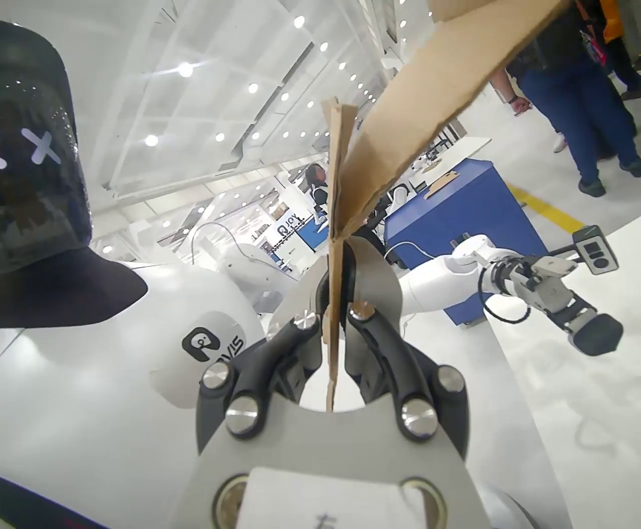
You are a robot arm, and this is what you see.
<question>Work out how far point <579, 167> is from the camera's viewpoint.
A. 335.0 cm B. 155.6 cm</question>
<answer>B</answer>
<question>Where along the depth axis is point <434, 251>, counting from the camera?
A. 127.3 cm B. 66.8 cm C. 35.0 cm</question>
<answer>A</answer>
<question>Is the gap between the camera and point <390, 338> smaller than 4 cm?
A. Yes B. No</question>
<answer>B</answer>
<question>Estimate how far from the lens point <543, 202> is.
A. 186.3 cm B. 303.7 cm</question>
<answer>A</answer>
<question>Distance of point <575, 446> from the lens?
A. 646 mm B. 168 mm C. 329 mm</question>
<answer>C</answer>
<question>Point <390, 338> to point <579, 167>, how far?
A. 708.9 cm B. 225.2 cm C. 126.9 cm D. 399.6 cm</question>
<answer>B</answer>
